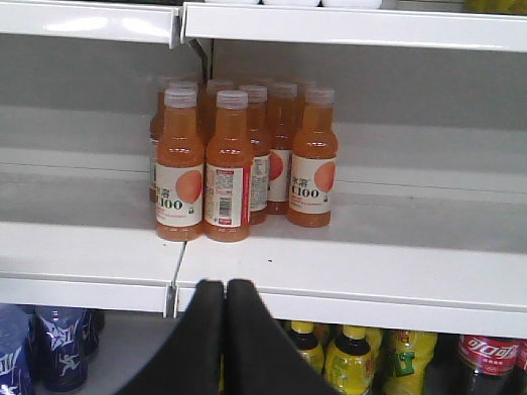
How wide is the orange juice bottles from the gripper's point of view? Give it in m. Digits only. 0.06
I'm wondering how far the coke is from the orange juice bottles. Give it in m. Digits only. 0.48
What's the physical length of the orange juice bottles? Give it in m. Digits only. 0.20
